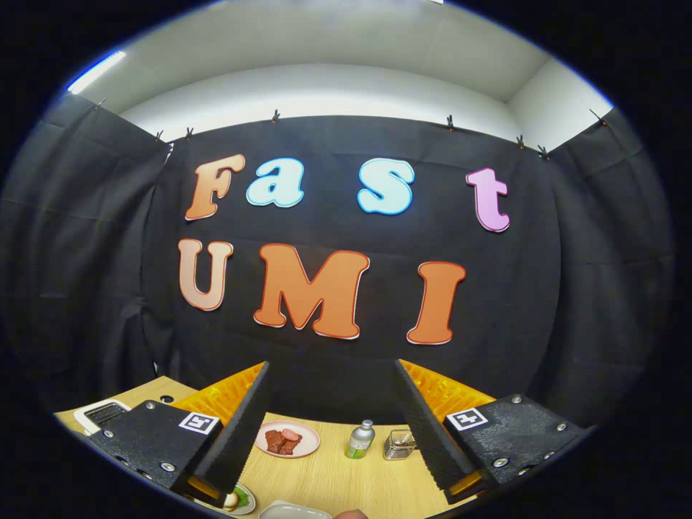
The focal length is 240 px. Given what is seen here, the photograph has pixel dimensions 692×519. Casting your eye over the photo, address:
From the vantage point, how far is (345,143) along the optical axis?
2.785ft

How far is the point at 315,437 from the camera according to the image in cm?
52.5

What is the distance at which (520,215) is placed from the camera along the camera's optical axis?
74.8 centimetres

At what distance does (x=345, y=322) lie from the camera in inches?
29.28

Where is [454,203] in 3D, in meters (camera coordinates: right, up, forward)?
(0.396, 0.235, 0.776)

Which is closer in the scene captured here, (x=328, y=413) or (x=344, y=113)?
(x=328, y=413)

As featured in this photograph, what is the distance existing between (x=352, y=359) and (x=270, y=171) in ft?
2.850

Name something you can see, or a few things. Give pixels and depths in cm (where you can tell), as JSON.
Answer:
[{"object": "white toaster", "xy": [101, 413]}, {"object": "plate", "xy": [238, 499]}, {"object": "clear glass holder", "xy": [399, 445]}, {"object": "green label", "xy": [360, 440], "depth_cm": 40.6}, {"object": "pale tray", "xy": [294, 511]}, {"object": "wooden table", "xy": [326, 479]}]

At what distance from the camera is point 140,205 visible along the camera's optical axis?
0.867 metres

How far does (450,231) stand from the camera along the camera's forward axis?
2.506 ft

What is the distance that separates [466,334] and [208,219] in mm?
1134

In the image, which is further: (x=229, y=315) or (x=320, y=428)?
(x=229, y=315)

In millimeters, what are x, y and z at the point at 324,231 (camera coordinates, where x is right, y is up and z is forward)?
(-75, 112, 801)

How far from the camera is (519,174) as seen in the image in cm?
76.7

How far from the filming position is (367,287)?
758mm

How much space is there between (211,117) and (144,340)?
60.36 inches

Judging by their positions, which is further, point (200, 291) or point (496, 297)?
point (200, 291)

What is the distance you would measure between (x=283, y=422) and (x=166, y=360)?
31.21 inches
